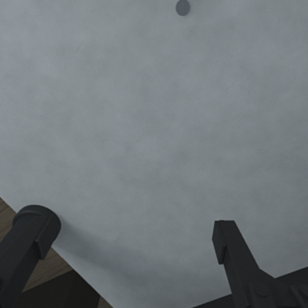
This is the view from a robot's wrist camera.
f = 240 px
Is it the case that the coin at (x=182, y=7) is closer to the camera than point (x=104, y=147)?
yes

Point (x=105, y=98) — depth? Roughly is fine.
380 millimeters

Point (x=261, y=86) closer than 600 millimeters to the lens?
yes

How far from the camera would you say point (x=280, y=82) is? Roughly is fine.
362 millimeters

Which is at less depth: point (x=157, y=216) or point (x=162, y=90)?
point (x=162, y=90)

